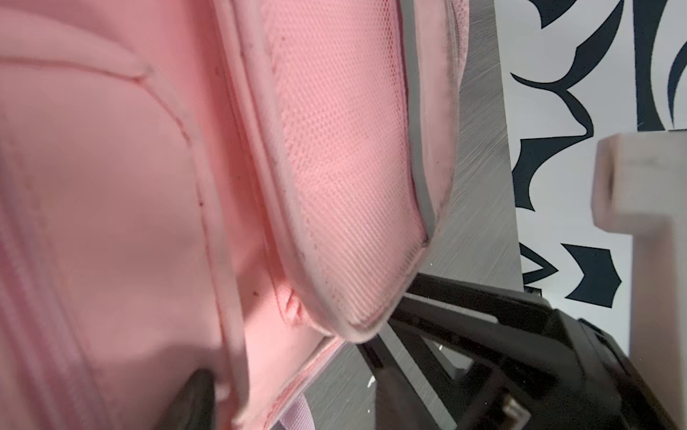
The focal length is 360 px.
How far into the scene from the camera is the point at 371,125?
4.92 inches

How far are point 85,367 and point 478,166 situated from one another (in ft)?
1.534

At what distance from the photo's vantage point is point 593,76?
1.685 feet

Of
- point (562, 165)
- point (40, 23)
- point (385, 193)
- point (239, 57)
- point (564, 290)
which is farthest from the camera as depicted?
point (564, 290)

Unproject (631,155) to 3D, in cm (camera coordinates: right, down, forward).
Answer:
(8.2, -1.7, 11.7)

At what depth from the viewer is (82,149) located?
0.199ft

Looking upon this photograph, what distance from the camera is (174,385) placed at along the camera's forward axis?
0.262 feet

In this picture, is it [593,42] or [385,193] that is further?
[593,42]

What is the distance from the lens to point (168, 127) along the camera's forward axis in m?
0.071

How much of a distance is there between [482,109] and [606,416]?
0.423 m

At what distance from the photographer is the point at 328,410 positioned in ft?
0.875

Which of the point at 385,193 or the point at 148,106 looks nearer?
the point at 148,106

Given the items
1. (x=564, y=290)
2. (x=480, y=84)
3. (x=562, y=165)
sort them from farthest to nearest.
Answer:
(x=564, y=290), (x=562, y=165), (x=480, y=84)

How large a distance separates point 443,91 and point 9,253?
0.159 m

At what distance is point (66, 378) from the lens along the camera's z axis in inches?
2.55

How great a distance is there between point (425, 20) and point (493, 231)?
0.418m

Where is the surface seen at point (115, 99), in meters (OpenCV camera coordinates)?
(-0.045, -0.021, 0.063)

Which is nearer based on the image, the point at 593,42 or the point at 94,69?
the point at 94,69

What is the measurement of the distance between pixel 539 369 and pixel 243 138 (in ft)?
0.336

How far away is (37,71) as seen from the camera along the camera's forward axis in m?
0.053

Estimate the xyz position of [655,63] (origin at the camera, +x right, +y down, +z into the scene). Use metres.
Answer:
(0.362, -0.170, 0.476)

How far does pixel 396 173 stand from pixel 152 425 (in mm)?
106

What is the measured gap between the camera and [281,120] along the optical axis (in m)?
0.086
